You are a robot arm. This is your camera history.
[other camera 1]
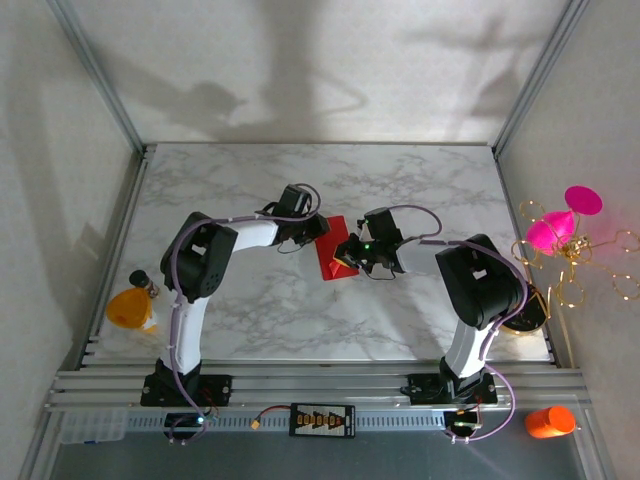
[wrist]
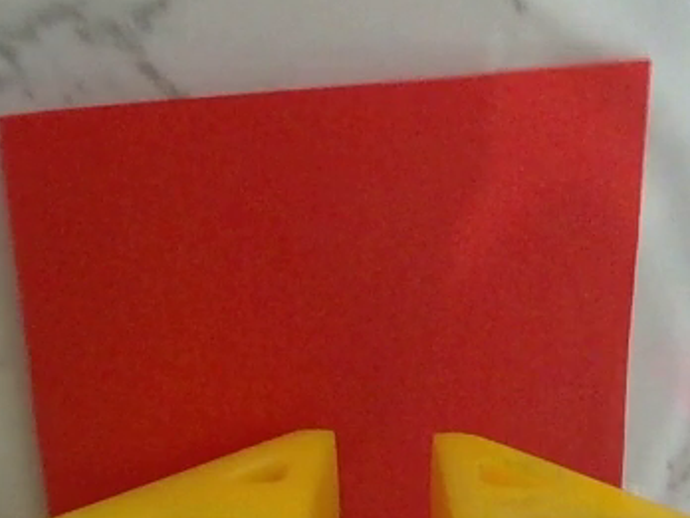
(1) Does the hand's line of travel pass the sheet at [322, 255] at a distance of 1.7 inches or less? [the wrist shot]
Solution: yep
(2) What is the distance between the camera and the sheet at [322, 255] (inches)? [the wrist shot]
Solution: approximately 3.5 inches
